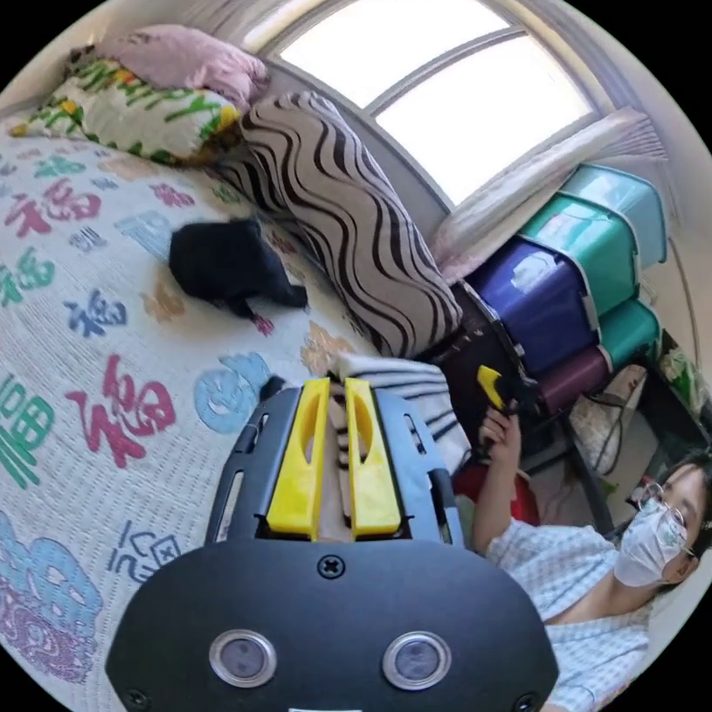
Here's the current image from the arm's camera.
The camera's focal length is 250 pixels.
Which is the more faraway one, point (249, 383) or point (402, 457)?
point (249, 383)
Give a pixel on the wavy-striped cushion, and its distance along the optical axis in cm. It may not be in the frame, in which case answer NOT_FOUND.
(343, 226), 68 centimetres
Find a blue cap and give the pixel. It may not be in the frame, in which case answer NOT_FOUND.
NOT_FOUND
